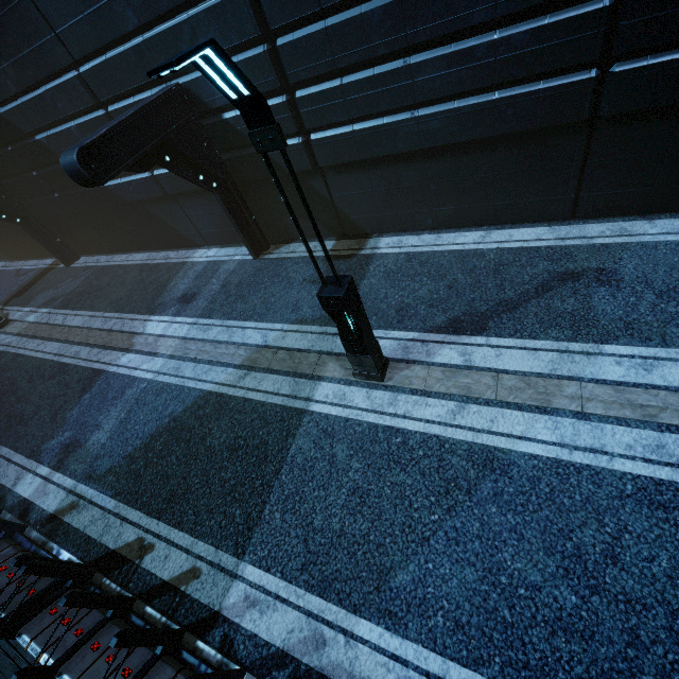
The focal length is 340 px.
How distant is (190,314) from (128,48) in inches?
265

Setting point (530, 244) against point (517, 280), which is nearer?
point (517, 280)

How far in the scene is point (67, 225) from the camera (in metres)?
15.7

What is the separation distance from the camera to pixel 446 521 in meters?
5.04

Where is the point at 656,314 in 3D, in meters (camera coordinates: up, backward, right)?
(0.44, -6.00, 5.60)

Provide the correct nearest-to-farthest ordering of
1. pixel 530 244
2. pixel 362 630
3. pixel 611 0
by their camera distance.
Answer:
pixel 362 630, pixel 611 0, pixel 530 244

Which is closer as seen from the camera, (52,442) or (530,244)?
(530,244)

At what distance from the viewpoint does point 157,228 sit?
1366 centimetres

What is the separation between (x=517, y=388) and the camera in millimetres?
5934

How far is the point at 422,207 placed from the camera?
9.07 metres

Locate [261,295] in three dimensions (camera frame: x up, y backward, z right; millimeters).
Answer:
(1322, -10195, -2342)

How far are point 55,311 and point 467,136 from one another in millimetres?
16470

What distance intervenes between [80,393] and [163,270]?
555 centimetres

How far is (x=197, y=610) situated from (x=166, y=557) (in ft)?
3.86

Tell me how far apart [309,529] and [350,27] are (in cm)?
910

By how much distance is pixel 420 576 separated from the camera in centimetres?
472

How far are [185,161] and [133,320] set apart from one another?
18.9 feet

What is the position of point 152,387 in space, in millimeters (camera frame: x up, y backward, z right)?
(-1295, -9109, -5024)

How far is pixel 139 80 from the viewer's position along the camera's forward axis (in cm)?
867

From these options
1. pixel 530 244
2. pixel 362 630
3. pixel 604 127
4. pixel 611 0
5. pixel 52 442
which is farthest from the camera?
pixel 52 442

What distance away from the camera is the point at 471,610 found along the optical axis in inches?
171

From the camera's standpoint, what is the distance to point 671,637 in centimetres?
370

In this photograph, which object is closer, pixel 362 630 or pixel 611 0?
pixel 362 630
